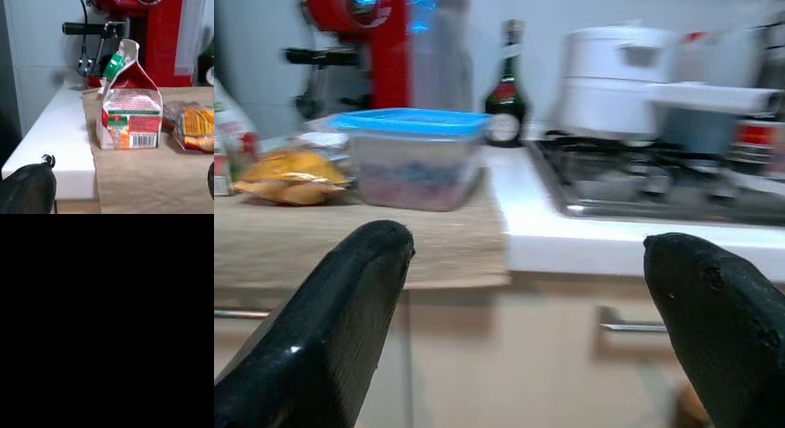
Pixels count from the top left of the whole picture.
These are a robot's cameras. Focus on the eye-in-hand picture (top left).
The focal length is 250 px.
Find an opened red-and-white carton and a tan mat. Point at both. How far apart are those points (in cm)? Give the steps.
Opened red-and-white carton: at (129, 109), depth ~ 26.6 cm
Tan mat: at (160, 175), depth ~ 24.8 cm
Offset in the image plane ~ 7.5 cm
Depth offset = 26.6 - 24.8 = 1.8 cm
Total distance = sqrt(offset in the image plane**2 + depth offset**2) = sqrt(7.5**2 + 1.8**2) = 7.7 cm
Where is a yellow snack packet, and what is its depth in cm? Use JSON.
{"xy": [210, 126], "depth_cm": 27.8}
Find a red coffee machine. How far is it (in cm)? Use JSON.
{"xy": [153, 34], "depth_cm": 52.8}
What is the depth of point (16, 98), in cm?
78.2
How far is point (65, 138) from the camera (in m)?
0.307
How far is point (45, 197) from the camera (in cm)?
9.0
